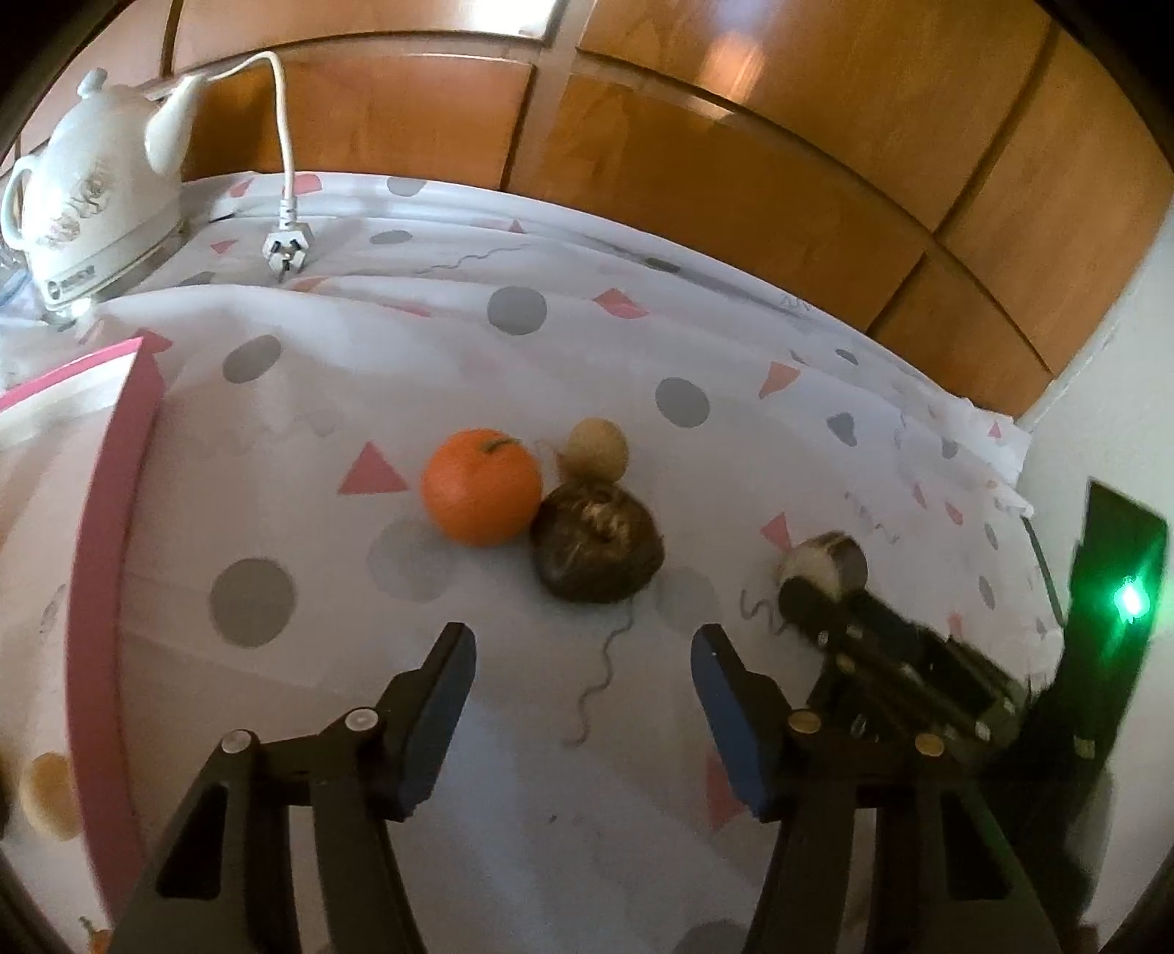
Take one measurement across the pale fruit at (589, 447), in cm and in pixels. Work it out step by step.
Physical size ≈ 2.4 cm
Edge pixels: (566, 446), (628, 451)
Apparent size = sqrt((628 - 566)^2 + (451 - 446)^2) = 62 px
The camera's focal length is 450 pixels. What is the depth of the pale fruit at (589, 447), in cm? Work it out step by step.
Distance from the camera = focal length * physical size / apparent size = 450 * 2.4 / 62 = 17.4 cm
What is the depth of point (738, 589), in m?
0.177
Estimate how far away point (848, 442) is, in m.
0.271
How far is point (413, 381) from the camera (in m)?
0.177
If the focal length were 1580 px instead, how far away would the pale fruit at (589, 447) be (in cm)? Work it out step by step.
Distance from the camera = focal length * physical size / apparent size = 1580 * 2.4 / 62 = 61.2 cm
